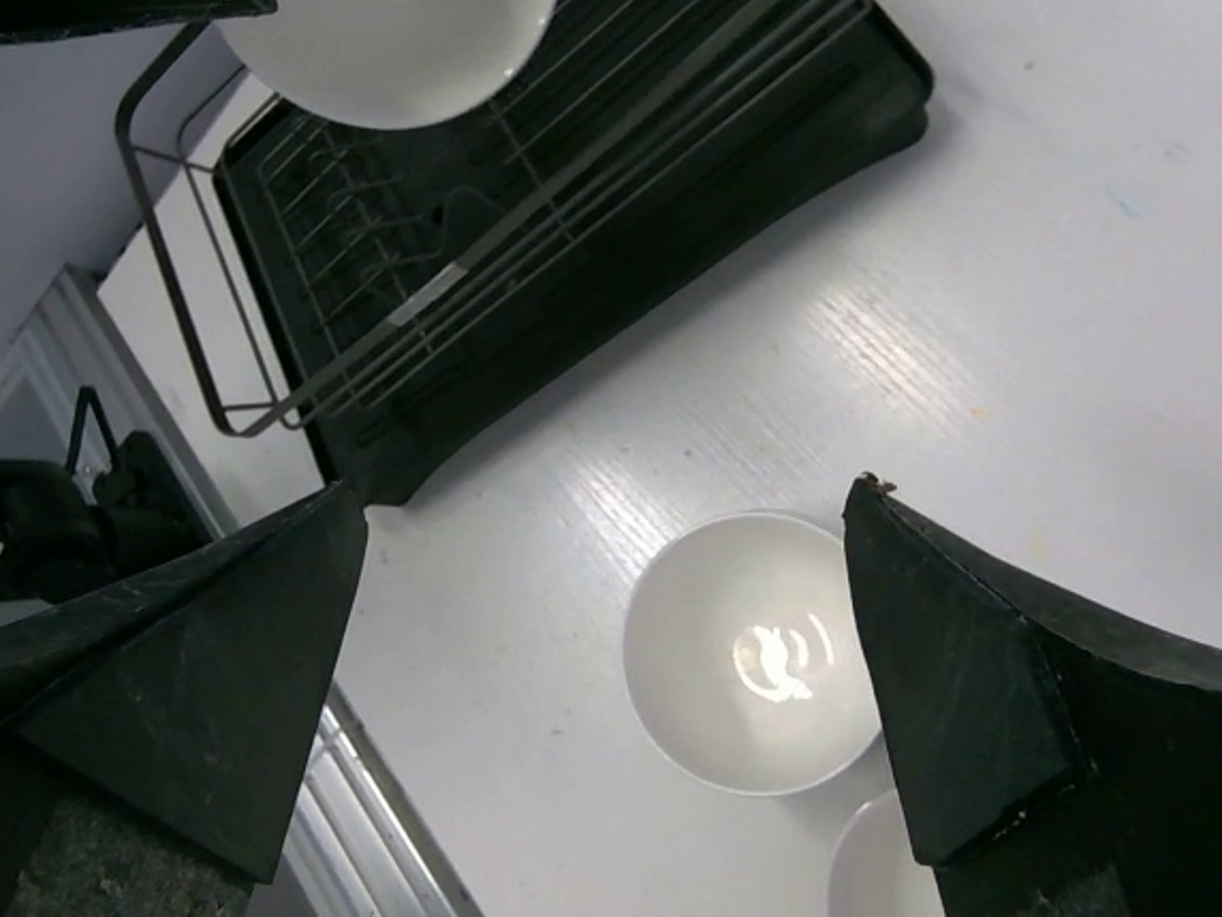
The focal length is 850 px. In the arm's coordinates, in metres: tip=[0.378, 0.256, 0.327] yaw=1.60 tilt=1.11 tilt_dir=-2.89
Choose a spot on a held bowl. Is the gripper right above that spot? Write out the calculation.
Held bowl: at (402, 1)
Where the gripper would land: (878, 540)
Gap right in the image ≈ -0.119 m
Gap up in the image ≈ 0.186 m
Image right, in the arm's axes = (cos(yaw), sin(yaw)) = (cos(1.60), sin(1.60)) = (-0.029, 1.000)
Image up, in the arm's axes = (-sin(yaw), cos(yaw)) = (-1.000, -0.029)
Move = gap right × image right + gap up × image up = -0.119 × (-0.029, 1.000) + 0.186 × (-1.000, -0.029) = (-0.183, -0.124) m
Goal = tip + move = (0.378, 0.256) + (-0.183, -0.124) = (0.195, 0.132) m
Distance to move = √((-0.183)² + (-0.124)²) = 0.221 m
Lined up (within 0.02 m)? 0.221 ≥ 0.02, so no
